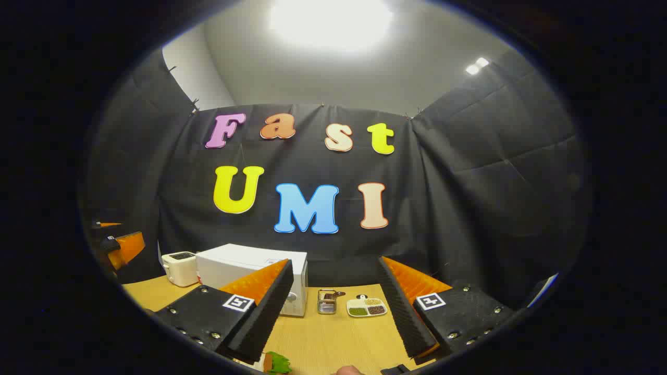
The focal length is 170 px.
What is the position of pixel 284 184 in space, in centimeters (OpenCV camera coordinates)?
(-27.7, -4.1, 88.5)

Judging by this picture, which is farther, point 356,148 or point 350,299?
point 356,148

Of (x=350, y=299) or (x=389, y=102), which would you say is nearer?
(x=350, y=299)

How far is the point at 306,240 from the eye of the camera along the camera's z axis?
0.825 meters

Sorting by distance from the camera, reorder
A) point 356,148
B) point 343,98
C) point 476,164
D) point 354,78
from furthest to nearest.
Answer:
point 343,98 → point 354,78 → point 356,148 → point 476,164

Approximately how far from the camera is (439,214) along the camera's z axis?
0.784m

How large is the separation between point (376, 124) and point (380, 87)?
1.315m

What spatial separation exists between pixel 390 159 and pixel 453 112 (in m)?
0.551

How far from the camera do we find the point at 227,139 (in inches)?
35.25

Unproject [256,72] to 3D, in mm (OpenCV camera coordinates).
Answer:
(-1087, -1851, 1561)

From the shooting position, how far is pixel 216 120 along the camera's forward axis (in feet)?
2.988

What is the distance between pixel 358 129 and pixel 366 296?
1.114 metres

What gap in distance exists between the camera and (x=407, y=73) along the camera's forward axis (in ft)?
4.772

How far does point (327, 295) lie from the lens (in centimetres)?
53.4

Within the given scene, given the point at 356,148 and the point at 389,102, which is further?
the point at 389,102

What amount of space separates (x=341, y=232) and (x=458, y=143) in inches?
33.36

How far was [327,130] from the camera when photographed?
1.015 meters

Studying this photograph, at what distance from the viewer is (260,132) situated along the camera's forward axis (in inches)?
37.17

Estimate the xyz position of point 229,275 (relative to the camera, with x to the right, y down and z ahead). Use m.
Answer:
(-0.353, 0.324, 0.411)

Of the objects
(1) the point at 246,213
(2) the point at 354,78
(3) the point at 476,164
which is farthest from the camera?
(2) the point at 354,78

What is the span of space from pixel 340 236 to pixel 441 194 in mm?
623

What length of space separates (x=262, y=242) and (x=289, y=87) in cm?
234.0

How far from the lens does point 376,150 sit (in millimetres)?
1026
